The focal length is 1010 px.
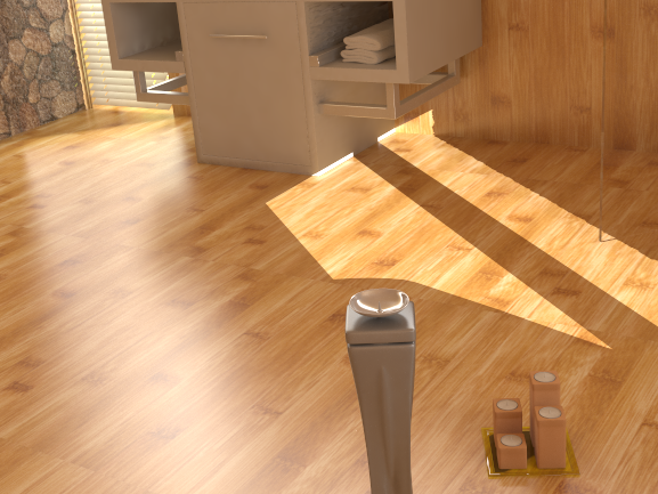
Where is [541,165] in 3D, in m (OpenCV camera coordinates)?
(0.62, -0.24, 3.04)

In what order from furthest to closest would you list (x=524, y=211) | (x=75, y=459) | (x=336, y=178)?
(x=336, y=178)
(x=524, y=211)
(x=75, y=459)

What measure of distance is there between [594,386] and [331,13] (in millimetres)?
1603

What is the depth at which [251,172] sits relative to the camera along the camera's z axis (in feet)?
10.6

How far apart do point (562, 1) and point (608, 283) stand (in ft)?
3.71

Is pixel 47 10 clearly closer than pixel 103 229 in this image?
No

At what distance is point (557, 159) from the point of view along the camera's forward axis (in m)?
3.09

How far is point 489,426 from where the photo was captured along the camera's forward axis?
1.77 m

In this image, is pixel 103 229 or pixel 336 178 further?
pixel 336 178

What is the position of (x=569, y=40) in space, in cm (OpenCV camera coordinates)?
(72, -62, 308)

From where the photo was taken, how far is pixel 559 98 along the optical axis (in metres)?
3.17

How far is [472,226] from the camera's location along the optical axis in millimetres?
2640

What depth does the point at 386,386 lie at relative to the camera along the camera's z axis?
115cm

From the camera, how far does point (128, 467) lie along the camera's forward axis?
1.72m

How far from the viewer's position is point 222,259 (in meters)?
2.57

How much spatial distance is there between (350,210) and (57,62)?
1.81 metres

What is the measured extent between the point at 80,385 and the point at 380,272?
78cm

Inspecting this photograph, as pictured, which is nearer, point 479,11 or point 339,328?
point 339,328

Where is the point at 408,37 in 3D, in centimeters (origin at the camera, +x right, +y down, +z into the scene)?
(22, -58, 281)

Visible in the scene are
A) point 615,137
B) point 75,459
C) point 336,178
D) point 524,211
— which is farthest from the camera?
point 336,178

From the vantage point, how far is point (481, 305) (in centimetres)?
221

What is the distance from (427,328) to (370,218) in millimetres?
678

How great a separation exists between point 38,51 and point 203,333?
86.7 inches
